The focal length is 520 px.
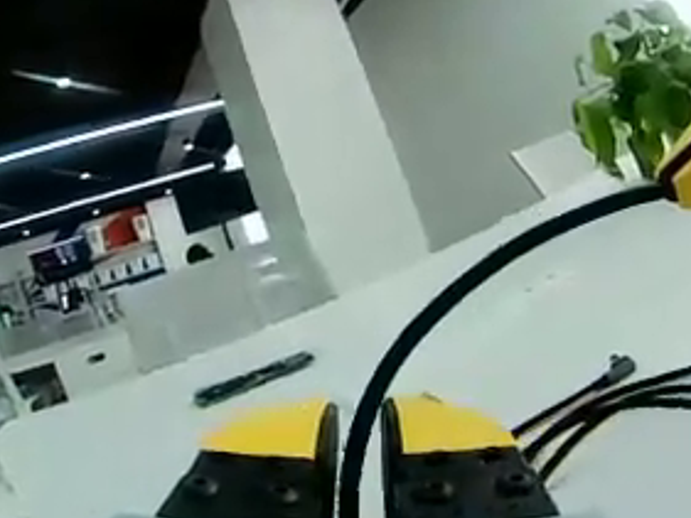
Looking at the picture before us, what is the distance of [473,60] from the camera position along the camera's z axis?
10.174 ft

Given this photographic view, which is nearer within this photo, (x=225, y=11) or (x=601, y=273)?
(x=601, y=273)

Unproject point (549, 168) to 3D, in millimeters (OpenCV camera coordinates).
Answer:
(594, -248, 1413)

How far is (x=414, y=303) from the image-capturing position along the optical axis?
73.8 centimetres

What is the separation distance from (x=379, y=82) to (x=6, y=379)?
3449 mm

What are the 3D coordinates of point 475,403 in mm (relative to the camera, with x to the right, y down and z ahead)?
(87, 102, 340)

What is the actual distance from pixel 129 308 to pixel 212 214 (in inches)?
110.10

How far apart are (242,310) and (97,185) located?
4.74 meters

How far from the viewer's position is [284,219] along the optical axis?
3022 mm

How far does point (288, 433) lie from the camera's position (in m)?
0.10

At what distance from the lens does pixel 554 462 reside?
22.7 cm

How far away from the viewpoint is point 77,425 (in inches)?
24.81

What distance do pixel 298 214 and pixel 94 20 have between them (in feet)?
6.91

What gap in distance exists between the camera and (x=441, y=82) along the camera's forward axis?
3.44 meters

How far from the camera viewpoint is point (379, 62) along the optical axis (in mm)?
3970

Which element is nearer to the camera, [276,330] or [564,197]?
[276,330]

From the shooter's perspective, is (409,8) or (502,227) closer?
(502,227)

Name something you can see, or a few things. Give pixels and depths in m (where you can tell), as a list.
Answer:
- potted plant [647, 82]: 0.755 m
- black cable [379, 384]
